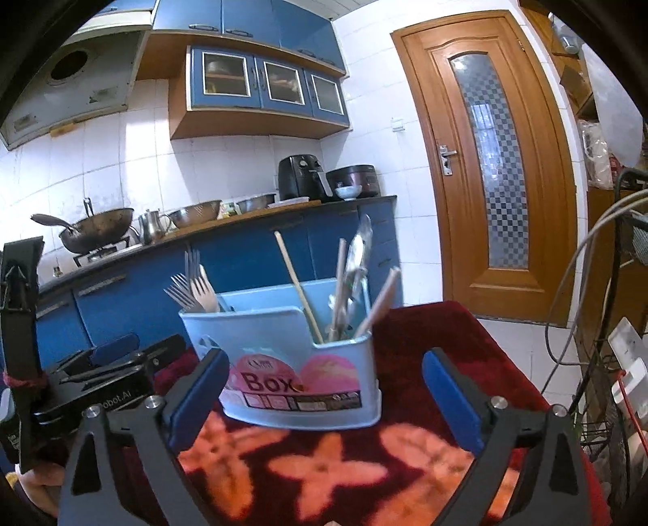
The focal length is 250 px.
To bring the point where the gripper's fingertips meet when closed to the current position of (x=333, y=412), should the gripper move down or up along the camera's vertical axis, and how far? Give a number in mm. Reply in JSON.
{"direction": "down", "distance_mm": 92}

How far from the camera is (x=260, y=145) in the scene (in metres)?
1.32

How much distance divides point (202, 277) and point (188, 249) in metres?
0.46

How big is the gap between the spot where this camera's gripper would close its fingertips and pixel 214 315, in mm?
128

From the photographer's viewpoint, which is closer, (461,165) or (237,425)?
(237,425)

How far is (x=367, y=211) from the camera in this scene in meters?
1.28

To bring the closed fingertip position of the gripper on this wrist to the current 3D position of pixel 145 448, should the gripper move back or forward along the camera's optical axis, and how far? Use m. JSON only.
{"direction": "back", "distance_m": 0.085}

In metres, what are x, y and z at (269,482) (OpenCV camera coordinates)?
(-0.048, 0.174, 0.159)

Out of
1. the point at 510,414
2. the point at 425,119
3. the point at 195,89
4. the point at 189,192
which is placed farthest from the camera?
the point at 425,119

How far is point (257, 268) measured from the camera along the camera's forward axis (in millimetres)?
822

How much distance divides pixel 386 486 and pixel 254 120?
1415 mm

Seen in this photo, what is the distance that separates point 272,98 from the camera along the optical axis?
99.5cm

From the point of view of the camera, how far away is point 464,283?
1354 mm

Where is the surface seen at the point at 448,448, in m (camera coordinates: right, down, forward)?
(0.110, 0.149, 0.164)

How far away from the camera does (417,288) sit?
5.244ft

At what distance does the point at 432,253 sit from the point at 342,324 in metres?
1.39

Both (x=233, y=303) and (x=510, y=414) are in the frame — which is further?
(x=233, y=303)

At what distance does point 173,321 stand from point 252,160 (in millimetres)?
1074

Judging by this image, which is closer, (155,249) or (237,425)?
(237,425)

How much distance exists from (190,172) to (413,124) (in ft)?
4.24

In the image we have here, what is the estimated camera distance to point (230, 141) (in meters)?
1.17

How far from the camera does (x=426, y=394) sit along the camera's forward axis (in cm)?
24.1

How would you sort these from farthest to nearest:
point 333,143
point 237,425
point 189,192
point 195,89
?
1. point 333,143
2. point 189,192
3. point 195,89
4. point 237,425

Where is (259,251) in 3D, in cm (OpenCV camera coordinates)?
(-22.2, -10.3, 82.3)

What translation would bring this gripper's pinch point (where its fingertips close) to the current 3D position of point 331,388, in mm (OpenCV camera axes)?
(5, 59, 80)

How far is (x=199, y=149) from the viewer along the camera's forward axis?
105.4 cm

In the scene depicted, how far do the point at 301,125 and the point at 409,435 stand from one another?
156.2 cm
